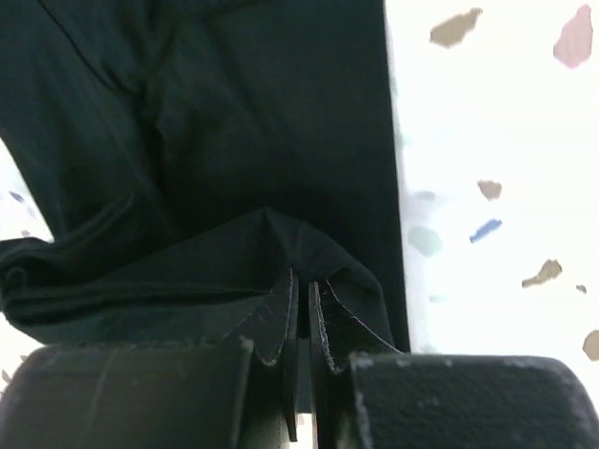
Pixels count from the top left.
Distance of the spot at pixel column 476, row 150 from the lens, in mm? 154 mm
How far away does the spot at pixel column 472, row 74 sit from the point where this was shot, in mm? 142 mm
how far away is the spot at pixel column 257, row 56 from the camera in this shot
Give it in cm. 16.6 cm
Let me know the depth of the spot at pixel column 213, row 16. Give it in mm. 165 mm
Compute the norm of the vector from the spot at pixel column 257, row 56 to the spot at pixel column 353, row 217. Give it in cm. 8.5 cm
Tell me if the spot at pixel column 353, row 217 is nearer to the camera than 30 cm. Yes
